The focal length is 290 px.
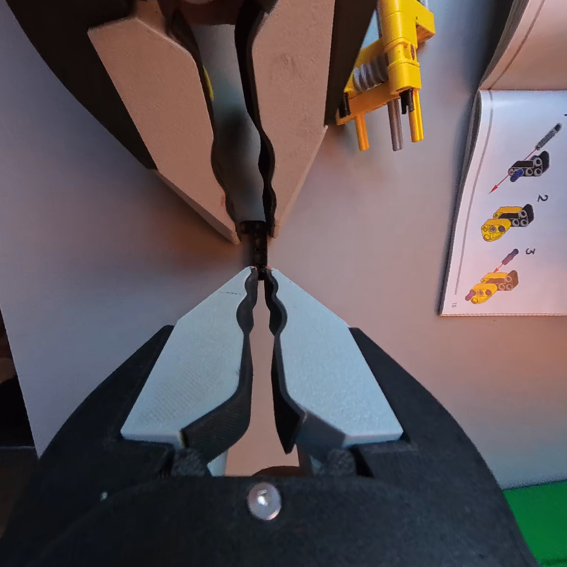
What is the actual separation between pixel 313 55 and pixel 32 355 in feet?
0.71

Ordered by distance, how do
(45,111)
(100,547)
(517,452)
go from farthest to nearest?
(517,452), (45,111), (100,547)

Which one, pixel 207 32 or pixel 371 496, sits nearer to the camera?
pixel 371 496

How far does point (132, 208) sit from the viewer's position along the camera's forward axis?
16.0 cm

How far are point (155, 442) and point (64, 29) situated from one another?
10.1 centimetres

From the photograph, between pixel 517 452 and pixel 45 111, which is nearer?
pixel 45 111

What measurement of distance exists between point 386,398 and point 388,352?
0.12 metres

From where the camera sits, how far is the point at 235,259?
0.17m

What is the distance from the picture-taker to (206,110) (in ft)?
0.32

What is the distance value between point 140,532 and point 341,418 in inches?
1.74

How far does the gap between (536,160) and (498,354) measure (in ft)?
0.37

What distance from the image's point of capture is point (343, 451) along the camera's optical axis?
0.198 ft

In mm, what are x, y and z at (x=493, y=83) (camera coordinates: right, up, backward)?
(103, 99, -161)

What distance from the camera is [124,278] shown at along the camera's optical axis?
0.545ft

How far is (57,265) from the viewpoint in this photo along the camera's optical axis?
16.1cm

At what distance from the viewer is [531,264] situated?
0.18 metres

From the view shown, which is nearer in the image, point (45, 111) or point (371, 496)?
point (371, 496)

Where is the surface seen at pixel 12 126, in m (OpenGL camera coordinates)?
(-0.142, 0.081, -0.147)

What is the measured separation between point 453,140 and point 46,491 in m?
0.21

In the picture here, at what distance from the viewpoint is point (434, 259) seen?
0.592 feet

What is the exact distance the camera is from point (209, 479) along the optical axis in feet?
0.16

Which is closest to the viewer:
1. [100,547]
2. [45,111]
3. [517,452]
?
[100,547]

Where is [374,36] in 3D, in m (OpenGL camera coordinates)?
(0.043, 0.120, -0.155)
